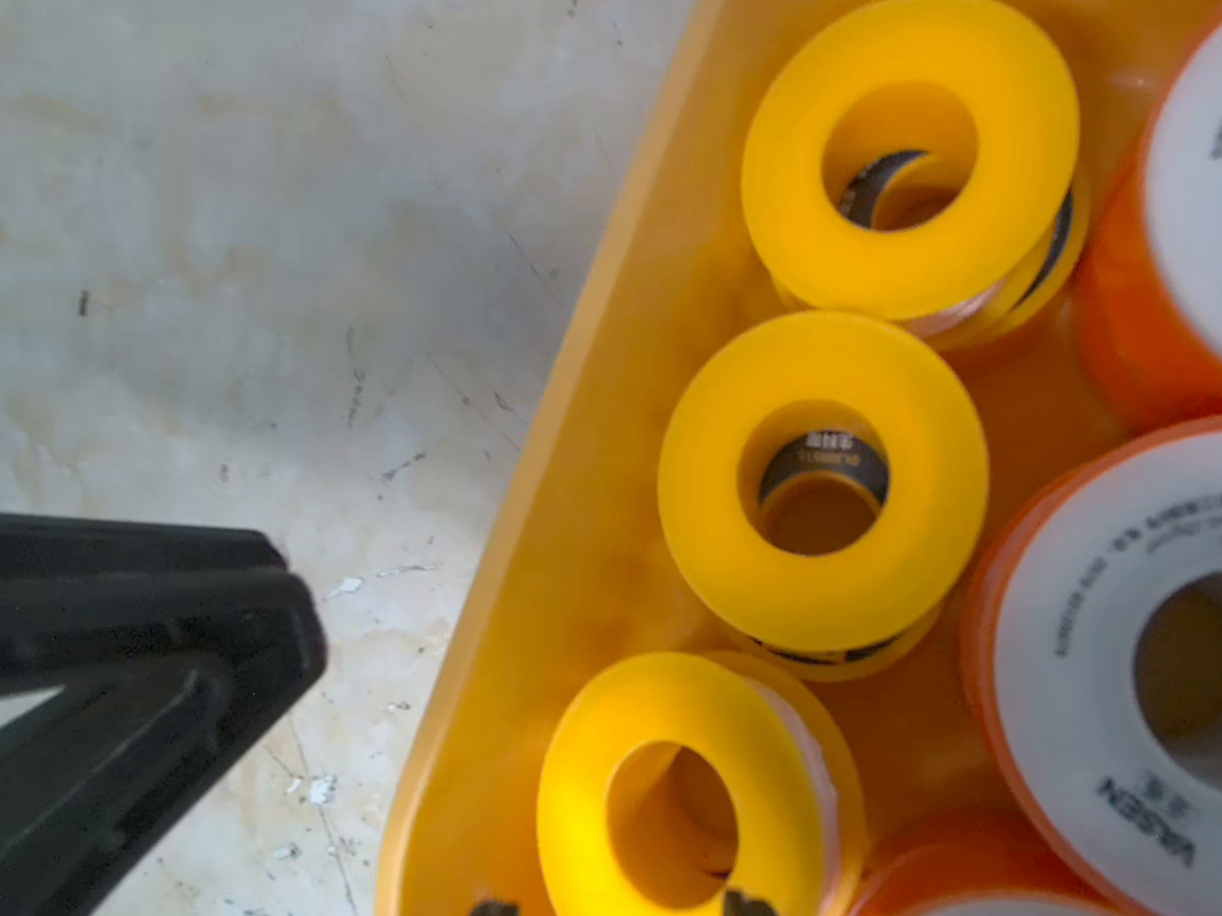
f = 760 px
How wide should I open the fingers to get around the yellow roll at (824,399)?
=> The yellow roll at (824,399): about 5.4 centimetres.
Work out how far the yellow roll at (824,399) is from the camera's viewpoint.
=> I'd say 13.2 centimetres.
